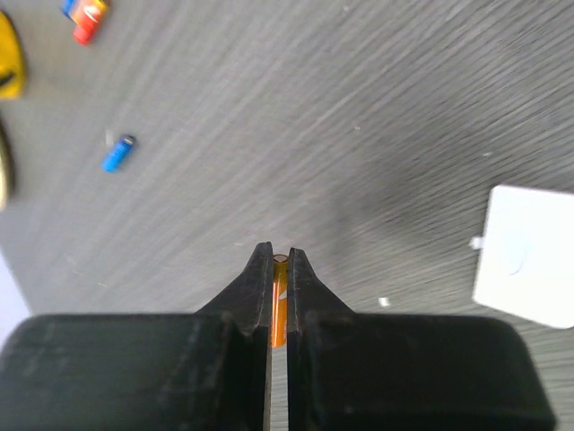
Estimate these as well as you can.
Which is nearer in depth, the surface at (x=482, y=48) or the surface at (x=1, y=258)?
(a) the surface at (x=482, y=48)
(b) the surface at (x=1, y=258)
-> a
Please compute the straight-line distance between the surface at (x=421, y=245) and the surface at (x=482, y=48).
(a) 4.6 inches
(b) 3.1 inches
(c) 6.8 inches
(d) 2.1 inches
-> b
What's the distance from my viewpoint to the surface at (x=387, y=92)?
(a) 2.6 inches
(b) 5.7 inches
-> b
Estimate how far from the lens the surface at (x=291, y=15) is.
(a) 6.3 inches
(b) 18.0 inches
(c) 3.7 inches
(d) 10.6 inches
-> a
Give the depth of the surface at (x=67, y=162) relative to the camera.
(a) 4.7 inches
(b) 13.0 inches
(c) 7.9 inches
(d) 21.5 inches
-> b
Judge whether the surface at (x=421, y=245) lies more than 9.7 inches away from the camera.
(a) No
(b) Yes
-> a
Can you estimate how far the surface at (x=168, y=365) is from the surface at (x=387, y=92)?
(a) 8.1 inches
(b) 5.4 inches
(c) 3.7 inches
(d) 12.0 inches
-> b
